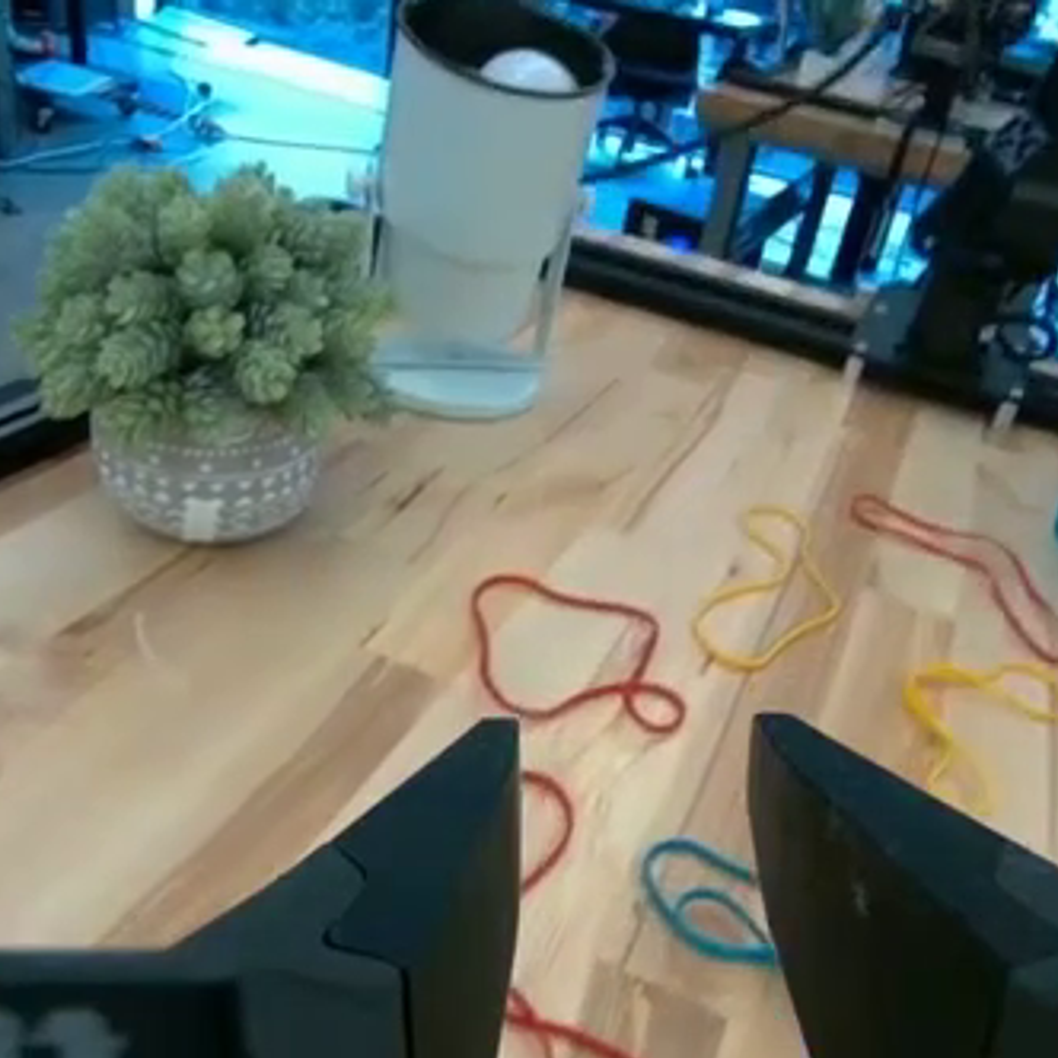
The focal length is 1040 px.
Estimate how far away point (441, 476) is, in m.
0.51
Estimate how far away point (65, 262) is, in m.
0.38
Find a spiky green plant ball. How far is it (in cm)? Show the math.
Pixel: (195, 333)
Opposite edges: (39, 308), (383, 299)
Size in the image = sqrt((383 - 39)^2 + (308 - 299)^2) = 344 px
Actual size: about 13.0 cm
Depth = focal length * actual size / size in the image = 1040 * 13.0 / 344 = 39.3 cm
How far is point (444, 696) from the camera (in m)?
0.38
